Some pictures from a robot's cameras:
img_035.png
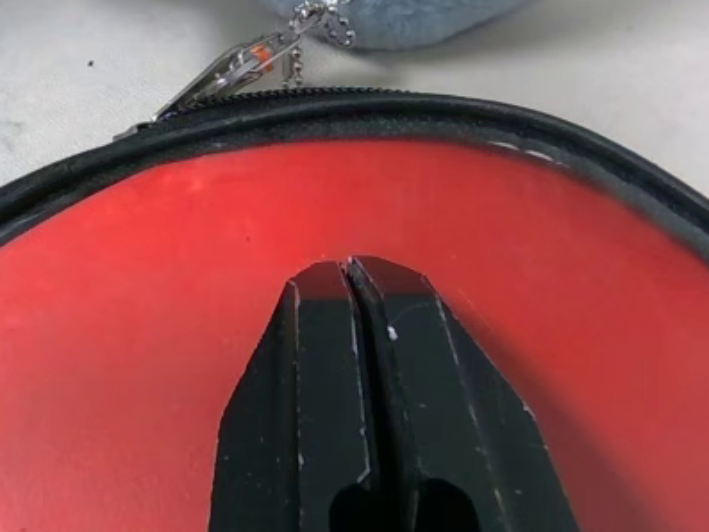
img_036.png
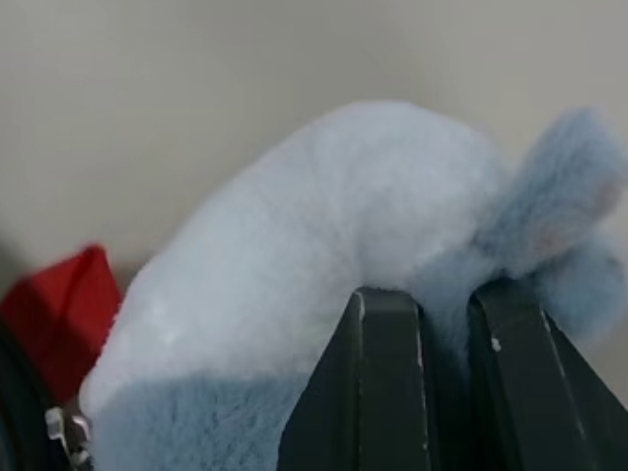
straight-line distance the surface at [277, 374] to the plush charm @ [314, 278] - 1.4cm.
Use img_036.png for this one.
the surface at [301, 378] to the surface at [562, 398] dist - 3.7cm.
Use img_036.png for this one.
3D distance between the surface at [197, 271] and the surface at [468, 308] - 4.1cm.
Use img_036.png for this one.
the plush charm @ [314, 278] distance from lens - 9.9cm.
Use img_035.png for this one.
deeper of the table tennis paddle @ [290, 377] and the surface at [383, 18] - The surface at [383, 18].
